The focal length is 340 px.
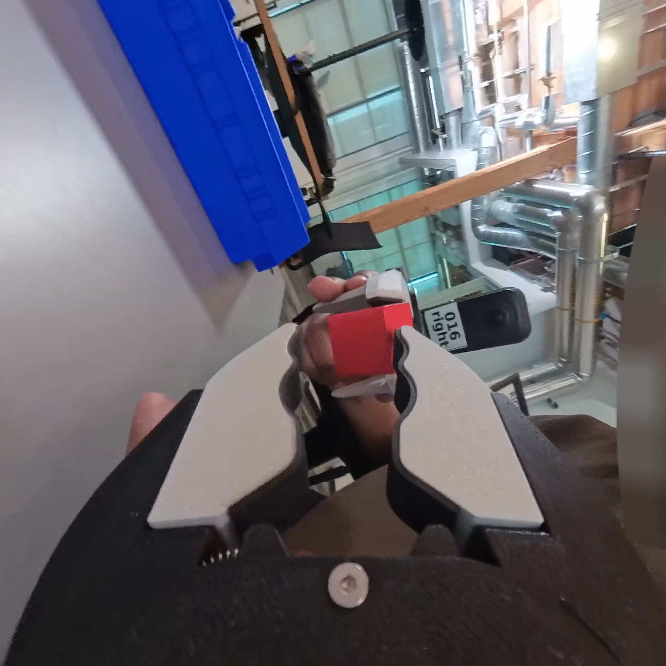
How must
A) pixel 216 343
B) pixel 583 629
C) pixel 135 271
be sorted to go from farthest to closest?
pixel 216 343 > pixel 135 271 > pixel 583 629

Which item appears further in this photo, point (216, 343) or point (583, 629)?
point (216, 343)

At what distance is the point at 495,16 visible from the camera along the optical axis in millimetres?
3605

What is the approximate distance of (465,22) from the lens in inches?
147.59

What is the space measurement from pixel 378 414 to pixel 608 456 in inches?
9.43

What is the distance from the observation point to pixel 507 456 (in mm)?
70

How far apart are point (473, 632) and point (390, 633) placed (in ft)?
0.036

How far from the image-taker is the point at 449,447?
73 mm

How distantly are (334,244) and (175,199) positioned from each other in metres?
1.942

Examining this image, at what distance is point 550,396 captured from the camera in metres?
2.925

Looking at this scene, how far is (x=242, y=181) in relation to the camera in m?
0.396

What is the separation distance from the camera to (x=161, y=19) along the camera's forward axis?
341 millimetres

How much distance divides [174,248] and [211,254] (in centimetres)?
8.0

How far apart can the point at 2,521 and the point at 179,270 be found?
218 millimetres

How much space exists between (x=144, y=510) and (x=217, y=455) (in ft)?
0.053

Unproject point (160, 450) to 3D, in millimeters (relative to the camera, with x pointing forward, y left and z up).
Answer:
(77, 38, -27)

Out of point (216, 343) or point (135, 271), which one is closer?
point (135, 271)

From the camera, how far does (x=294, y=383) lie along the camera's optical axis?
103 millimetres

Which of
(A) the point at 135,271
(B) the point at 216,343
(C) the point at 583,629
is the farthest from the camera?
(B) the point at 216,343

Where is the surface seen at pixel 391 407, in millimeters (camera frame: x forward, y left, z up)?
(442, -81, -102)

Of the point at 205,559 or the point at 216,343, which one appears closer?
the point at 205,559

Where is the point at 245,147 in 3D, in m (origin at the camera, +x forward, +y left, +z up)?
(0.380, 0.090, 0.194)

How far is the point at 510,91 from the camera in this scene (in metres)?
4.101
